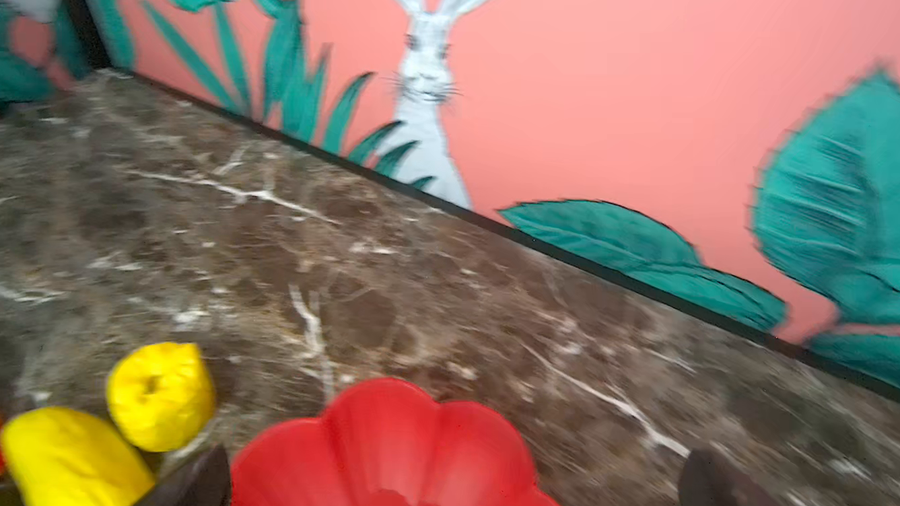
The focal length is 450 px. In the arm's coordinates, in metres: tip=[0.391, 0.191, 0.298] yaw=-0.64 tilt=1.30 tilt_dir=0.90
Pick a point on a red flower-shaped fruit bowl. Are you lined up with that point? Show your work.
Red flower-shaped fruit bowl: pixel (391, 502)
Where the gripper would land if lowered vertically: below the picture
Offset right in the picture ≈ -0.008 m
Offset up in the picture ≈ 0.076 m
Picture right, in the arm's axes = (cos(yaw), sin(yaw)) = (cos(-0.64), sin(-0.64)) = (0.802, -0.597)
Picture up, in the arm's axes = (-sin(yaw), cos(yaw)) = (0.597, 0.802)
Move = offset right × picture right + offset up × picture up = -0.008 × (0.802, -0.597) + 0.076 × (0.597, 0.802) = (0.039, 0.066) m
Target = tip + move = (0.391, 0.191) + (0.039, 0.066) = (0.430, 0.257) m
Distance to move = √(0.039² + 0.066²) = 0.077 m
Lined up (within 0.02 m)? 0.077 ≥ 0.02, so no
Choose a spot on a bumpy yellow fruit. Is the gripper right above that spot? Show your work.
Bumpy yellow fruit: pixel (157, 385)
Where the gripper would land if lowered vertically: below the picture
Offset right in the picture ≈ -0.189 m
Offset up in the picture ≈ 0.133 m
Picture right, in the arm's axes = (cos(yaw), sin(yaw)) = (cos(-0.64), sin(-0.64)) = (0.802, -0.597)
Picture up, in the arm's axes = (-sin(yaw), cos(yaw)) = (0.597, 0.802)
Move = offset right × picture right + offset up × picture up = -0.189 × (0.802, -0.597) + 0.133 × (0.597, 0.802) = (-0.072, 0.219) m
Target = tip + move = (0.391, 0.191) + (-0.072, 0.219) = (0.319, 0.410) m
Distance to move = √((-0.072)² + 0.219²) = 0.231 m
Lined up (within 0.02 m)? 0.231 ≥ 0.02, so no
